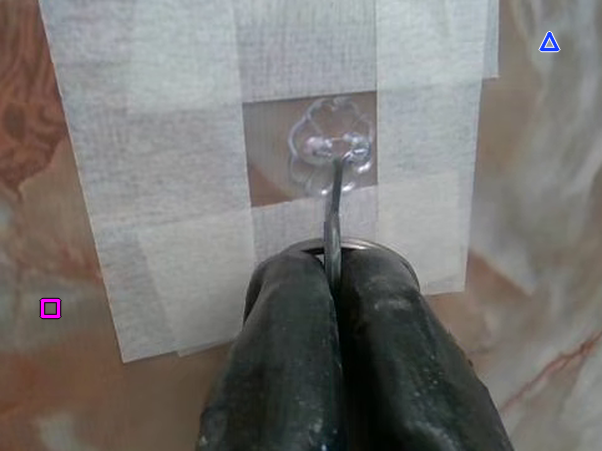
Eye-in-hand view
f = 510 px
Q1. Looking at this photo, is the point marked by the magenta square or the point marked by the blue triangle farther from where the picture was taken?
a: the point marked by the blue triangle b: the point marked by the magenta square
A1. a

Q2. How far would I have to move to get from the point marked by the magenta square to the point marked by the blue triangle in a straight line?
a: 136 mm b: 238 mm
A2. a

